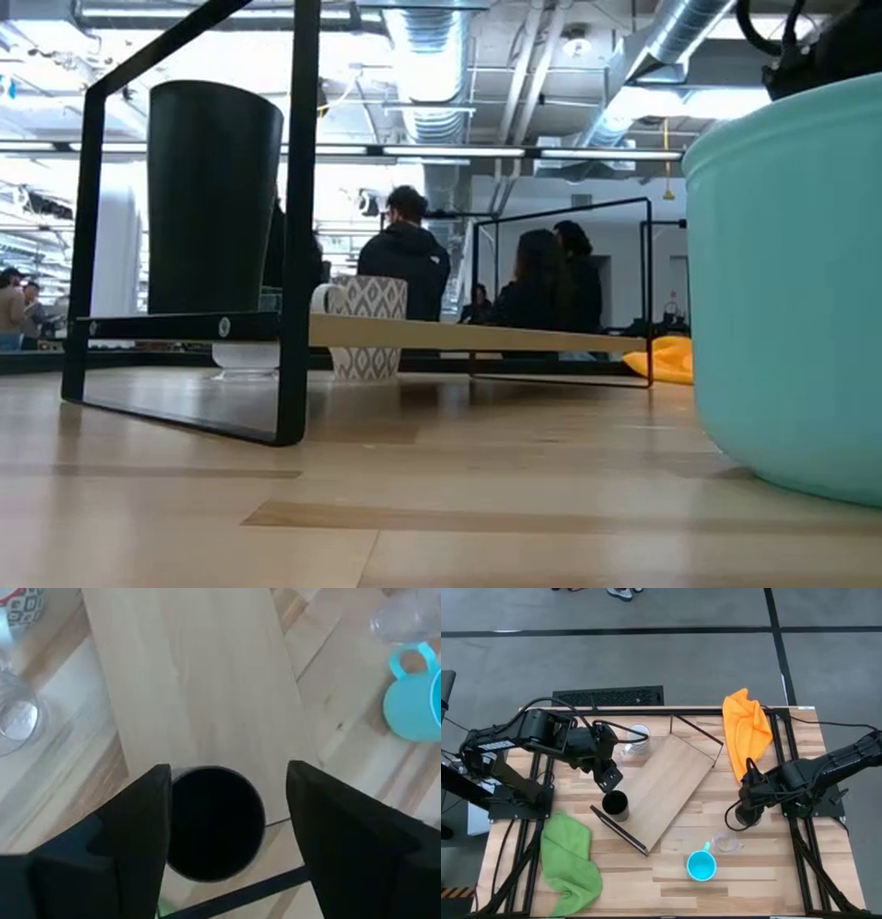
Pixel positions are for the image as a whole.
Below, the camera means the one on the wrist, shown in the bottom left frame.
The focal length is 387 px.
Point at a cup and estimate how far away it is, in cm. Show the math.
Position in the image: (213, 821)
Edges: (213, 881), (221, 767)
Apparent size = √((221 − 213)² + (881 − 767)²) = 114 px
Physical size ≈ 7.6 cm
Depth = focal length × physical size / apparent size = 387 × 7.6 / 114 = 25.8 cm
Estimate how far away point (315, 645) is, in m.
0.473
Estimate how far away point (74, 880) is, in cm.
4.2
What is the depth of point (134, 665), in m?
0.388
